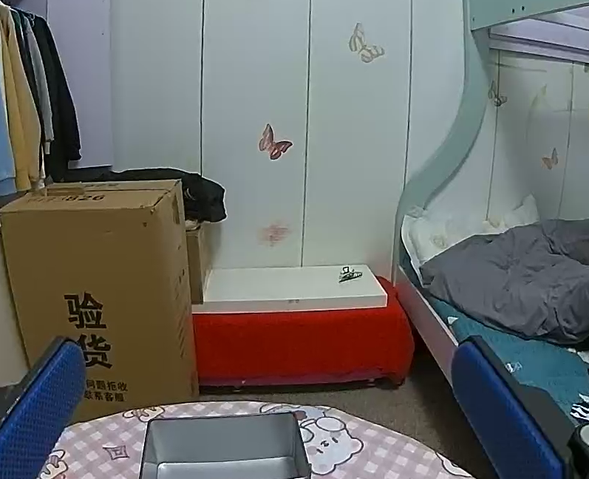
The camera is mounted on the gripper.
Is the surface at (278, 177) set back farther from the camera than the surface at (176, 435)? (Y/N)
Answer: Y
Which is further into the scene, the surface at (319, 477) or the surface at (307, 24)? Answer in a sentence.
Answer: The surface at (307, 24) is the more distant one.
distance camera the surface at (502, 28)
Roughly is fine. Tell me briefly.
Answer: Estimated at 1.5m.
The surface at (502, 28) is how far from the surface at (0, 328)? Roughly is fine. Answer in a sentence.
Answer: The distance is about 2.0m.
checking depth order, the surface at (440, 59) or the surface at (0, 328) nearer the camera? Answer in a sentence.
Answer: The surface at (0, 328) is closest.
